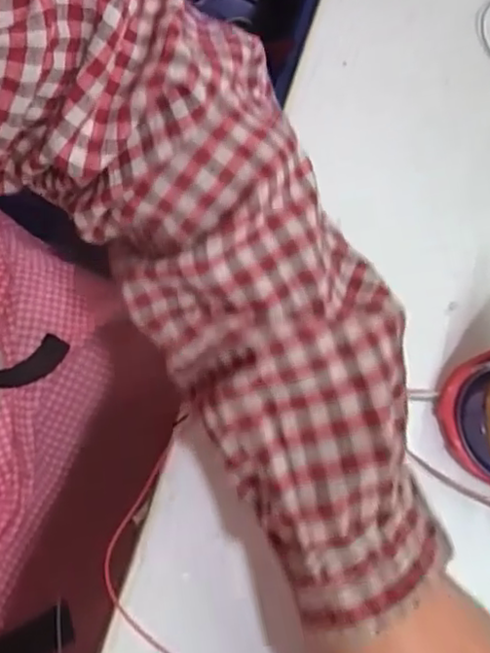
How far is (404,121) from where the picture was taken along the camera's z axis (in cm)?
37.6

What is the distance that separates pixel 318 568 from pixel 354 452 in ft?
0.130

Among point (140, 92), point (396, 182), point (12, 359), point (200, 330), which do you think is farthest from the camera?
point (12, 359)

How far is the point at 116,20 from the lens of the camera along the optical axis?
18.4 centimetres

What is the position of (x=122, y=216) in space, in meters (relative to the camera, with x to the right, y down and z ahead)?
(-0.047, -0.042, 0.234)

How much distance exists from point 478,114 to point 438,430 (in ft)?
0.603

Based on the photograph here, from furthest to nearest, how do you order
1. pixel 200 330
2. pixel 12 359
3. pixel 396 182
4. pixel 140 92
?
pixel 12 359 → pixel 396 182 → pixel 200 330 → pixel 140 92

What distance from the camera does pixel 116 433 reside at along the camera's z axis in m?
0.576

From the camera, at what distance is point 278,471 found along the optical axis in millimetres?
240

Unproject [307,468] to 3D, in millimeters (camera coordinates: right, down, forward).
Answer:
(19, 43, 238)

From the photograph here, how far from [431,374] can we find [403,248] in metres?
0.067

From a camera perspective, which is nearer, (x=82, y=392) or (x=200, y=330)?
(x=200, y=330)

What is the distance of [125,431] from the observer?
0.575 metres

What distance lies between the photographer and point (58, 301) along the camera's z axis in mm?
498

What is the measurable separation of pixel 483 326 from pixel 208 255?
200 millimetres

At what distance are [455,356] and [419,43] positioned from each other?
0.623ft

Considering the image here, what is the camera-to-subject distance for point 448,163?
37.7 cm

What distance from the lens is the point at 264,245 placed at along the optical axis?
23.4cm

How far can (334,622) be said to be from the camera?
24.4cm

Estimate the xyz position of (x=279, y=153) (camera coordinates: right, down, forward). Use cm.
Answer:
(1.3, -6.4, 22.6)

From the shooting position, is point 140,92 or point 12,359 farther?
point 12,359

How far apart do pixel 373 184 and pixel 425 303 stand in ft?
0.236
